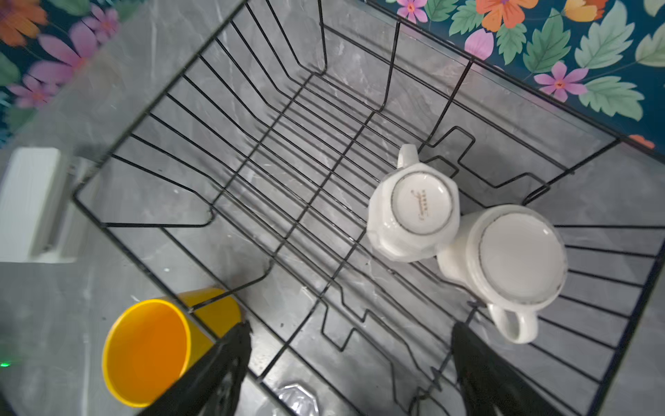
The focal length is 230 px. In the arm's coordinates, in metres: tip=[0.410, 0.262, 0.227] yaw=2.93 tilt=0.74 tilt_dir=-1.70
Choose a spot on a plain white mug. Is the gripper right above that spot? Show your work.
Plain white mug: pixel (504, 257)
Where the gripper would land: (358, 290)
Offset right in the picture ≈ 0.121 m
Offset up in the picture ≈ 0.031 m
Picture right, in the arm's axes = (cos(yaw), sin(yaw)) = (cos(2.93), sin(2.93)) = (-0.978, 0.210)
Picture up, in the arm's axes = (-sin(yaw), cos(yaw)) = (-0.210, -0.978)
Move = offset right · picture right + offset up · picture up = 0.121 · (-0.978, 0.210) + 0.031 · (-0.210, -0.978) = (-0.125, -0.005) m
Target = tip + move = (0.410, 0.262) + (-0.125, -0.005) = (0.285, 0.257) m
Distance to move = √((-0.125)² + (-0.005)²) = 0.125 m
Lined up (within 0.02 m)? 0.125 ≥ 0.02, so no
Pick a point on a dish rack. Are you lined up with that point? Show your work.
Dish rack: pixel (266, 155)
Where the gripper would land: (358, 290)
Offset right in the picture ≈ -0.131 m
Offset up in the picture ≈ 0.176 m
Picture right, in the arm's axes = (cos(yaw), sin(yaw)) = (cos(2.93), sin(2.93)) = (-0.978, 0.210)
Picture up, in the arm's axes = (-sin(yaw), cos(yaw)) = (-0.210, -0.978)
Move = offset right · picture right + offset up · picture up = -0.131 · (-0.978, 0.210) + 0.176 · (-0.210, -0.978) = (0.091, -0.200) m
Target = tip + move = (0.410, 0.262) + (0.091, -0.200) = (0.501, 0.062) m
Distance to move = √(0.091² + (-0.200)²) = 0.220 m
Lined up (within 0.02 m)? 0.220 ≥ 0.02, so no
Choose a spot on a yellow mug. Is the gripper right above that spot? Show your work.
Yellow mug: pixel (156, 344)
Where the gripper would land: (358, 290)
Offset right in the picture ≈ -0.215 m
Offset up in the picture ≈ -0.046 m
Picture right, in the arm's axes = (cos(yaw), sin(yaw)) = (cos(2.93), sin(2.93)) = (-0.978, 0.210)
Picture up, in the arm's axes = (-sin(yaw), cos(yaw)) = (-0.210, -0.978)
Move = offset right · picture right + offset up · picture up = -0.215 · (-0.978, 0.210) + (-0.046) · (-0.210, -0.978) = (0.220, 0.000) m
Target = tip + move = (0.410, 0.262) + (0.220, 0.000) = (0.630, 0.262) m
Distance to move = √(0.220² + 0.000²) = 0.220 m
Lined up (within 0.02 m)? 0.220 ≥ 0.02, so no
